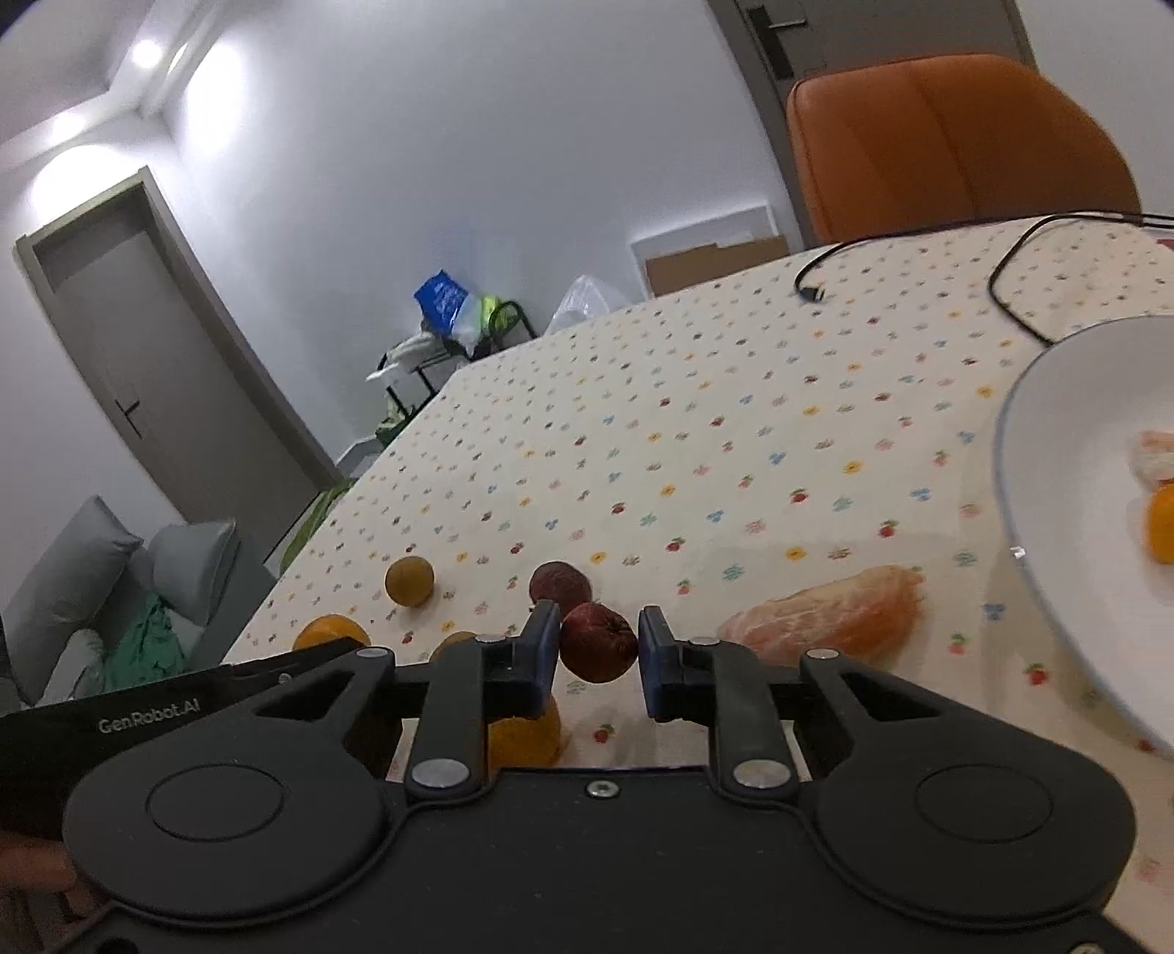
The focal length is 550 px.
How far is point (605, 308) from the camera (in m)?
1.589
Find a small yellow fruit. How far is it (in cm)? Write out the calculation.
Location: (409, 581)
Opposite edges: (410, 555), (410, 607)
Span in the image = 607 - 555 = 52 px
Actual span ≈ 2.7 cm
Distance = focal length × actual span / span in the image = 550 × 2.7 / 52 = 28.6 cm
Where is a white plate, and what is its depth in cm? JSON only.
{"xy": [1073, 501], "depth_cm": 13.5}
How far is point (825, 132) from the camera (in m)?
0.423
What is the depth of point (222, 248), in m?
2.036
